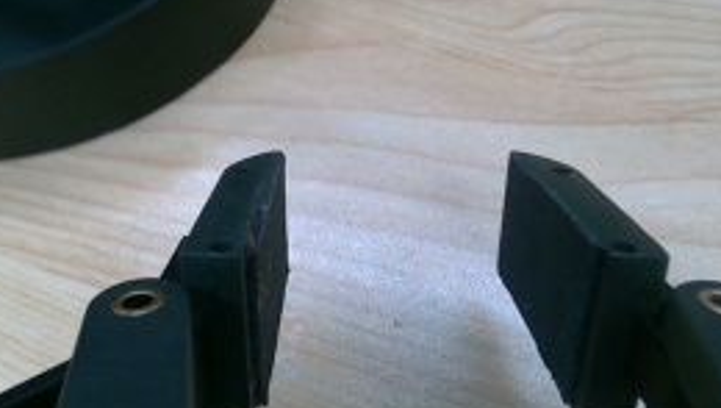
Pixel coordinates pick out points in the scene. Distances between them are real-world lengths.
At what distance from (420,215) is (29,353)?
0.285 feet

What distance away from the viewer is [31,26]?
0.552 ft

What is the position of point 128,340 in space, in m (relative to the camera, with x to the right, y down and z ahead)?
(-0.024, 0.014, 0.062)

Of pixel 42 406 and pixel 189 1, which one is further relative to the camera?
pixel 189 1

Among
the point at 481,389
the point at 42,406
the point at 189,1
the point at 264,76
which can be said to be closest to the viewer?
the point at 42,406

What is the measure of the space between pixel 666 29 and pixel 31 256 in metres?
0.17

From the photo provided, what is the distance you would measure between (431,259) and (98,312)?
7.7 centimetres

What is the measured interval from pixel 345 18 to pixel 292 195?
2.29 inches

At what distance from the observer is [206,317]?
7.4cm

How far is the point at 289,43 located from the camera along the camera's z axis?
0.16 m

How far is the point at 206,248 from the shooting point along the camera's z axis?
74 millimetres

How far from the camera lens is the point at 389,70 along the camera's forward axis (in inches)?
6.14

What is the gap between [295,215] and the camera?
136mm

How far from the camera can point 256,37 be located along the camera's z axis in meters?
0.16

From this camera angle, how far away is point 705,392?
0.06 meters

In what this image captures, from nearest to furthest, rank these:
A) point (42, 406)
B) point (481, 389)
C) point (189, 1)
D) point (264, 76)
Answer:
point (42, 406) → point (481, 389) → point (189, 1) → point (264, 76)

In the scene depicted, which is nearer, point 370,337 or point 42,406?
point 42,406

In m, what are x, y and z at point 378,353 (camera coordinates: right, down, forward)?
(0.003, 0.029, 0.120)

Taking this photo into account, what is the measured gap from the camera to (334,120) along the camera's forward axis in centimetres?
14.9

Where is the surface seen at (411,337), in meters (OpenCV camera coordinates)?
(0.010, 0.026, 0.121)

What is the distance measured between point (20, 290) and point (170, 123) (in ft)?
0.17

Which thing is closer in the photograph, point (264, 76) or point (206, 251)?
point (206, 251)
